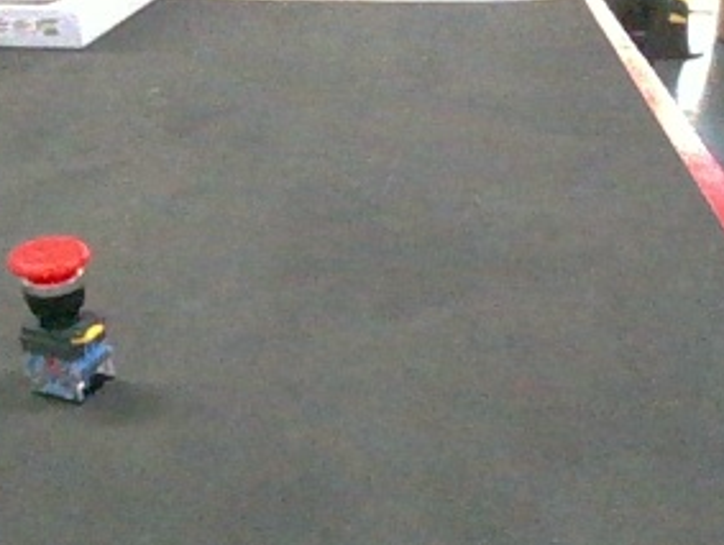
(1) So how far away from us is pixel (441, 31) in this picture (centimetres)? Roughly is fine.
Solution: 129 centimetres
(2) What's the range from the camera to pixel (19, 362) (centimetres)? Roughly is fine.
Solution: 57 centimetres
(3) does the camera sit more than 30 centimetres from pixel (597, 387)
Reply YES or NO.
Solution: YES
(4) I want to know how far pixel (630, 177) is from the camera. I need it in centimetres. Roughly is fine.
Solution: 85 centimetres
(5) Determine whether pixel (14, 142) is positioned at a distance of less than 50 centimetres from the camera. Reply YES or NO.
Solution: NO
